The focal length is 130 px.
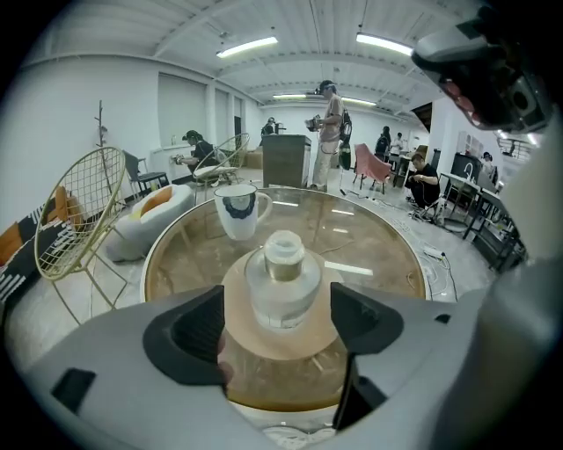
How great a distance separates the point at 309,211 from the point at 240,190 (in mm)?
383

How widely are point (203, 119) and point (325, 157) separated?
368.6 cm

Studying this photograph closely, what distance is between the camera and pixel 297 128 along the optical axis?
5.071m

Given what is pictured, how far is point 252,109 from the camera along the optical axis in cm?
458.8

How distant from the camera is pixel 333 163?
4988 millimetres

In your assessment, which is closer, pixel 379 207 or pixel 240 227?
pixel 240 227

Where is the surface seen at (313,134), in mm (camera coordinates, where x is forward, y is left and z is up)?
(5045, -1456, 3794)

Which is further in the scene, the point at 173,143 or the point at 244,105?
the point at 244,105

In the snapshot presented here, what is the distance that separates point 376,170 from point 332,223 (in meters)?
2.540

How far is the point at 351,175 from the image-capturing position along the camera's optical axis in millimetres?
3777

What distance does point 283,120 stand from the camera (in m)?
5.037

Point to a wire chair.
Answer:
[78, 214]

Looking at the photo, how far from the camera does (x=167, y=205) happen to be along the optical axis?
734 mm

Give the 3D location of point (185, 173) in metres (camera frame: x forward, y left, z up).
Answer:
(2.363, 1.998, 1.033)

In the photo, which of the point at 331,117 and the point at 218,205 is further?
the point at 331,117

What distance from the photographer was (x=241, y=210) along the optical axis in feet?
0.709

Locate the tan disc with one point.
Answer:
(299, 344)

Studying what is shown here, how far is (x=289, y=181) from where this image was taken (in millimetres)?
1490

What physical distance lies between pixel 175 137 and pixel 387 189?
16.491 ft

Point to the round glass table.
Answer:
(388, 242)
